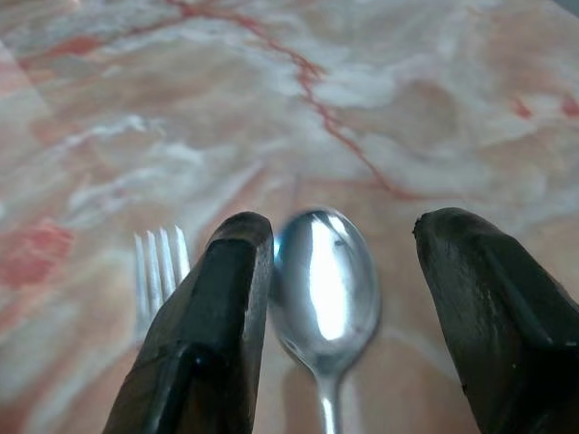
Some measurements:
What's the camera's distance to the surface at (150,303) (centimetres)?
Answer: Approx. 16.8 cm.
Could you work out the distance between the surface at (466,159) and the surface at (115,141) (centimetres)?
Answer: Approx. 21.9 cm.
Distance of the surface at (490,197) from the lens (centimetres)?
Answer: Approx. 17.8 cm.
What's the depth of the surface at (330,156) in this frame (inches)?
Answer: Approx. 8.5 in.
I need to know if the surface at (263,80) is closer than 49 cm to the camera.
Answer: Yes.
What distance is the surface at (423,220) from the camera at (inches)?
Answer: Approx. 3.9 in.
